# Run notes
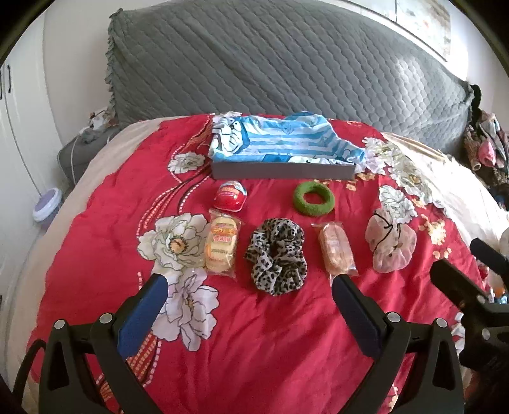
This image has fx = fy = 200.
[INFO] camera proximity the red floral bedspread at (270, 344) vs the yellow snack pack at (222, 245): the red floral bedspread
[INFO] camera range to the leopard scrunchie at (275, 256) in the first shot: 9.8 inches
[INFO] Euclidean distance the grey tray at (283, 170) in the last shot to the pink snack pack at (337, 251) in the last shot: 7.8 inches
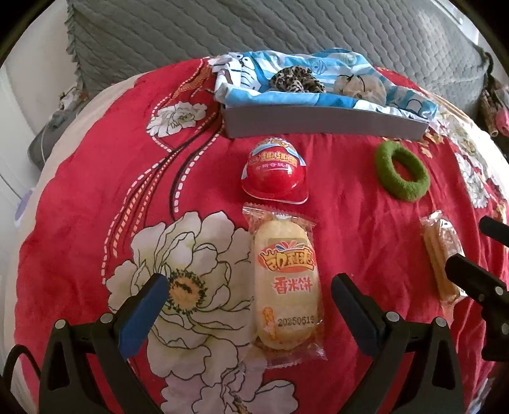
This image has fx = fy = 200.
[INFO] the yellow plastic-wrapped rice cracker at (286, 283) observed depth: 4.1 inches
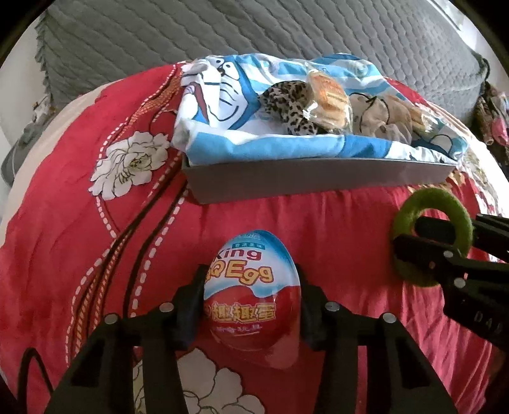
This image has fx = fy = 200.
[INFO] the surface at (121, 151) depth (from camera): 6.2 inches
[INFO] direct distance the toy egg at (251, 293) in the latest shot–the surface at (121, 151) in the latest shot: 7.2 inches
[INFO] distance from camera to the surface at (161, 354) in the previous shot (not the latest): 3.9 inches
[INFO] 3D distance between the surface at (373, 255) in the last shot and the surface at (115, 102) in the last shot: 14.8 inches
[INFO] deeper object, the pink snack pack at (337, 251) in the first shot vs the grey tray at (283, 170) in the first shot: the grey tray
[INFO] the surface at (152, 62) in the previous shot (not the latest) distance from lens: 15.8 inches
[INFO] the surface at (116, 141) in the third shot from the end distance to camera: 21.1 inches
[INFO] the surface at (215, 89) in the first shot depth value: 24.7 inches
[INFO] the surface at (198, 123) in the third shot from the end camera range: 21.9 inches
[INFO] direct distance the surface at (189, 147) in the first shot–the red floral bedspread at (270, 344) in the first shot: 18.1 inches
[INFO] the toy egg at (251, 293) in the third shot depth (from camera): 3.0 inches
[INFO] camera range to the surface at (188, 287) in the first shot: 8.9 inches
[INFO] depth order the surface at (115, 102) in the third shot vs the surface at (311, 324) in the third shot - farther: the surface at (115, 102) in the third shot
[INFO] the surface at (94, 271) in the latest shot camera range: 3.9 inches
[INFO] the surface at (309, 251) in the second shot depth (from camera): 4.6 inches
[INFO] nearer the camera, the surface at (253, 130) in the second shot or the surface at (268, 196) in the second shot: the surface at (268, 196) in the second shot
